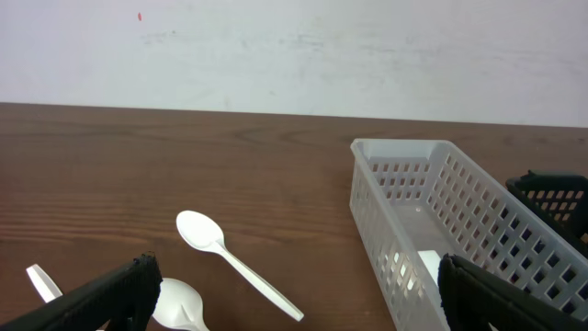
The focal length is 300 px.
Along the gripper's pointing direction, would the spoon at (200,233) lie beyond a 9 cm advance?
Answer: yes
would 44 cm of forward travel leave the gripper short of the white basket at (429,203)
Answer: no
The white basket at (429,203) sits on which side of the fingers, left or right?
Answer: In this image, the white basket at (429,203) sits on the gripper's right.
